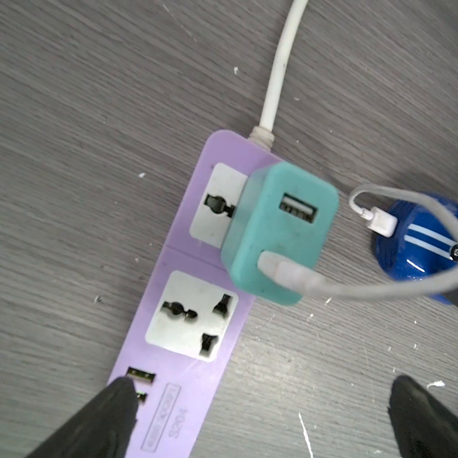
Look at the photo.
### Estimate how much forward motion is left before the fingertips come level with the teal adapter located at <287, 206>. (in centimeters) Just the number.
2

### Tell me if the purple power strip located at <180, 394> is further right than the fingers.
No

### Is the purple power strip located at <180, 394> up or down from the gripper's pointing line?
down

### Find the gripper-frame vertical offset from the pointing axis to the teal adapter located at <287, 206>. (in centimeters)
up 6

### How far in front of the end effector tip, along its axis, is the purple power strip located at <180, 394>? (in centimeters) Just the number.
2

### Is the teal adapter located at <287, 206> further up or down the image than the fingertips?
Up

